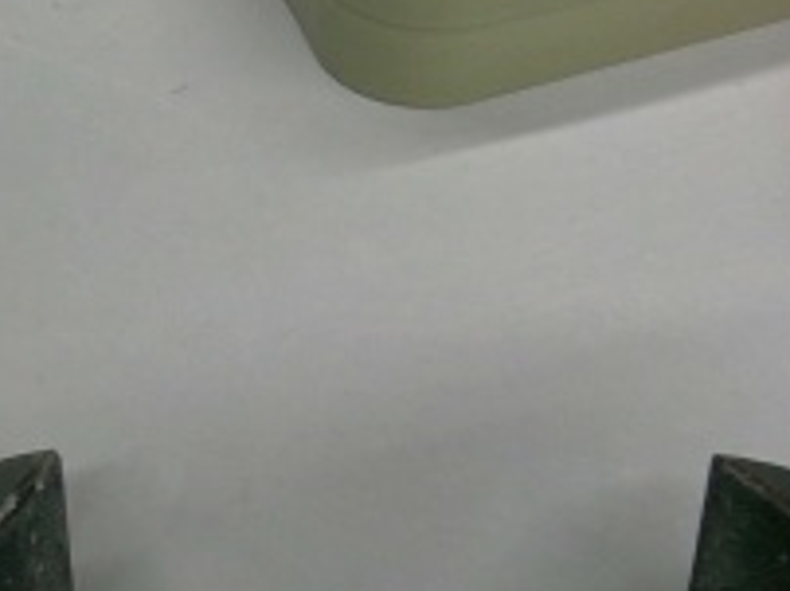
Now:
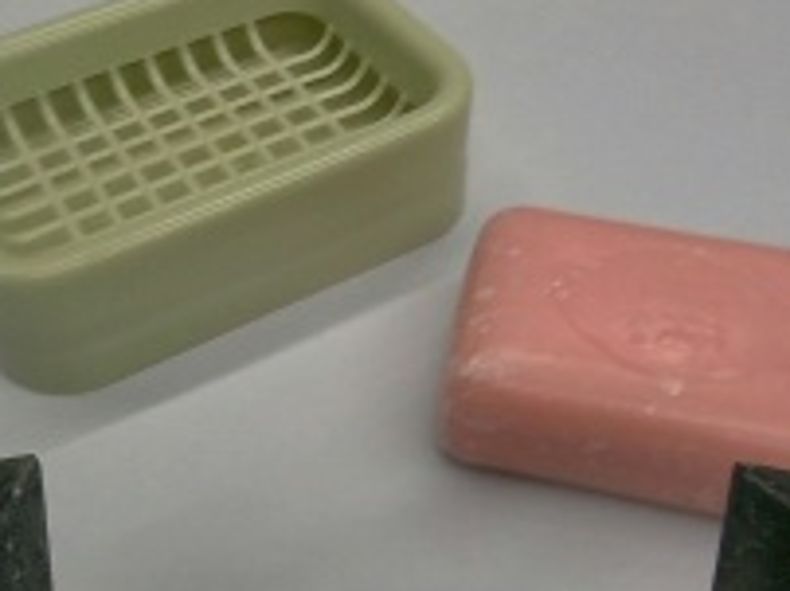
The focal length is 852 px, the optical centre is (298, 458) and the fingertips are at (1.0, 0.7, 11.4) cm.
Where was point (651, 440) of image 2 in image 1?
out of view
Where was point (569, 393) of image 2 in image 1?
out of view
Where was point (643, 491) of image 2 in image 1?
out of view
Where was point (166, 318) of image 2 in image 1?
[563, 21]
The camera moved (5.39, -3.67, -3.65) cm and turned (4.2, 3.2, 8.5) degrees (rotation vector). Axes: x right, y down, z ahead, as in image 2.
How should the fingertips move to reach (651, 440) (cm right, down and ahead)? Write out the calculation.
In image 1: out of view, so can't triangulate
Estimated depth ~ 14.8 cm
Right of the camera = (x - centre x) * depth / focal length = (651 - 298) * 14.8 / 852 = 6.1 cm
Down from the camera = (y - centre y) * depth / focal length = (440 - 458) * 14.8 / 852 = -0.3 cm
From the fingertips = (right, down, depth) - fingertips = (6.1, -0.3, 14.8) - (1.0, 0.7, 11.4) = (5.1, -1.0, 3.4) cm
Between the fingers? no
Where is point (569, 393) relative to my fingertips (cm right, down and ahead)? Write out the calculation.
In image 1: out of view, so can't triangulate
Estimated depth ~ 14.9 cm
Right of the camera = (x - centre x) * depth / focal length = (569 - 298) * 14.9 / 852 = 4.7 cm
Down from the camera = (y - centre y) * depth / focal length = (393 - 458) * 14.9 / 852 = -1.1 cm
From the fingertips = (right, down, depth) - fingertips = (4.7, -1.1, 14.9) - (1.0, 0.7, 11.4) = (3.7, -1.8, 3.5) cm
Between the fingers? no
